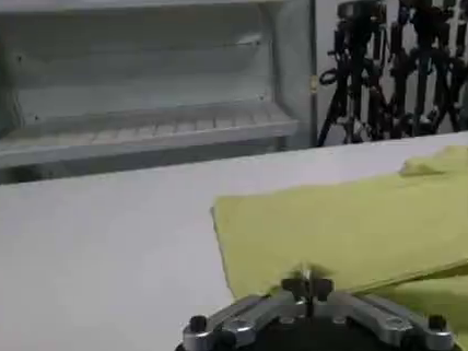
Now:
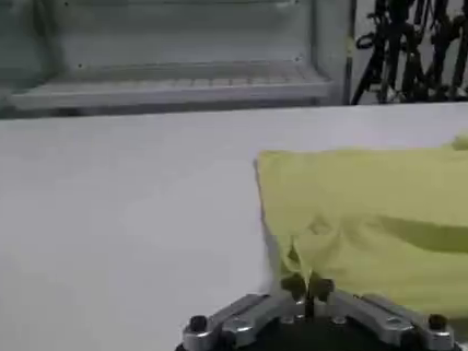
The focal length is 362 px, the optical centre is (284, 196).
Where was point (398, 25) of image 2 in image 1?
[358, 61]
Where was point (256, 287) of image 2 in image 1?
out of view
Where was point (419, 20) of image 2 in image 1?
[377, 55]
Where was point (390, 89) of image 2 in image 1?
[357, 121]
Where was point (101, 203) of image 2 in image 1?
[48, 292]
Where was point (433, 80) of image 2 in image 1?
[396, 110]
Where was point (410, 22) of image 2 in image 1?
[369, 57]
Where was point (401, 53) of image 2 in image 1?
[364, 86]
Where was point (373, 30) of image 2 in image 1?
[335, 66]
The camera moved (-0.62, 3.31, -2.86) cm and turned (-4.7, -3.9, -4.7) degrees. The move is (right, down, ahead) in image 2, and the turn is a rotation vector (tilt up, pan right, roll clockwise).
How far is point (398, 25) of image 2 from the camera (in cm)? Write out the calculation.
Same point in image 1: (358, 61)
Lens distortion: small
Without the rotation = (358, 61) rotated by (4.7, 3.9, 4.7) degrees = (400, 31)
Disparity in y = 31 - 25 = 6 px, too small to triangulate
Depth by eye: about 112.5 cm
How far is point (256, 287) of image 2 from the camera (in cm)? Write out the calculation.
Same point in image 1: out of view, so can't triangulate
Depth by eye: about 25.5 cm
